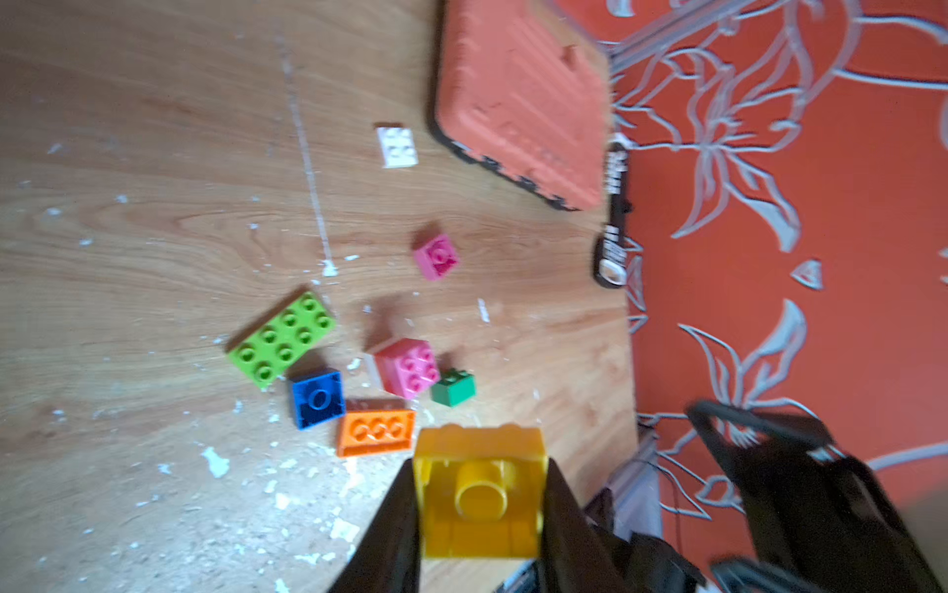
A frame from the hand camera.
Along the horizontal axis of the image, is the yellow lego brick at (479, 468) left or right of the lime brick at (268, 353)? Answer: Right
Quick one: the yellow lego brick at (479, 468) wider than 0.014 m? Answer: Yes
Against the orange brick at (376, 431) as a reference, what is the depth of the yellow lego brick at (479, 468) relative to the camera? Answer farther or closer. Answer: Closer
